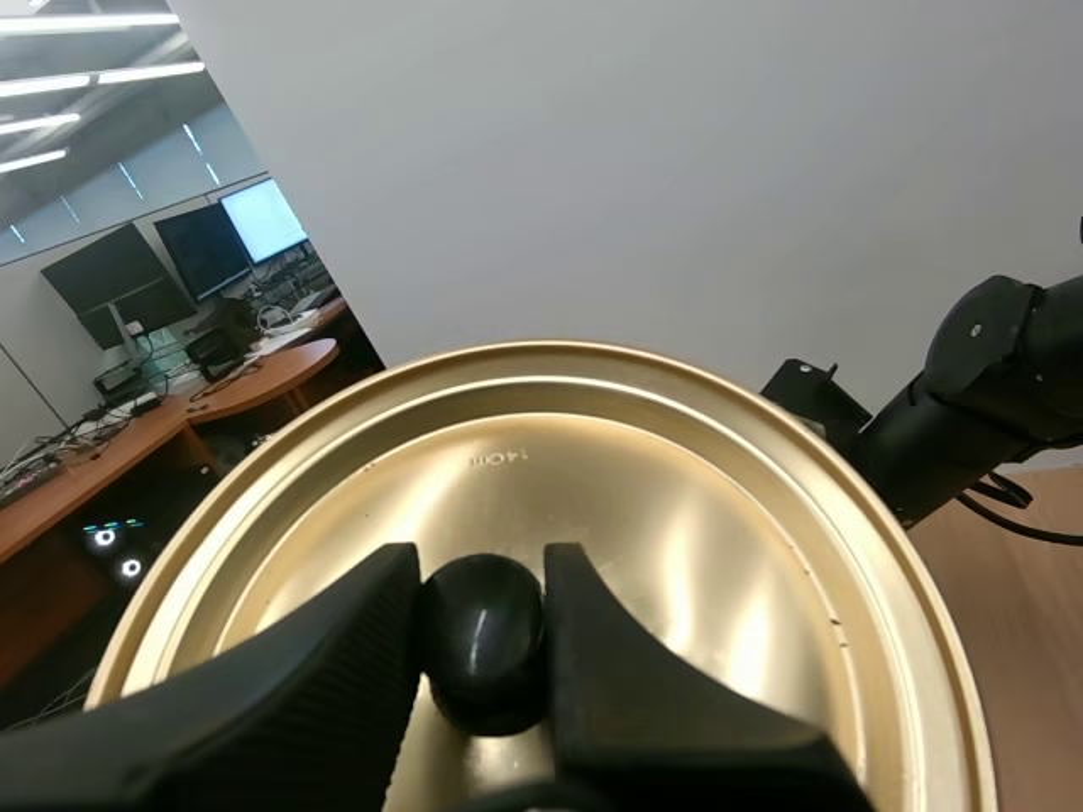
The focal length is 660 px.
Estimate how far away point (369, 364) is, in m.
2.611
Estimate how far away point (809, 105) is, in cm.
46.0
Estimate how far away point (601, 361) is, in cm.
17.1
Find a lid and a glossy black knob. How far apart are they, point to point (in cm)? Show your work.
Lid: pixel (742, 542), depth ≈ 14.9 cm
Glossy black knob: pixel (479, 618), depth ≈ 10.8 cm
Difference in the image plane ≈ 5.5 cm
Depth difference = 14.9 − 10.8 = 4.1 cm
Distance = √(difference in the image plane² + depth difference²) = √(5.5² + 4.1²) = 6.9 cm
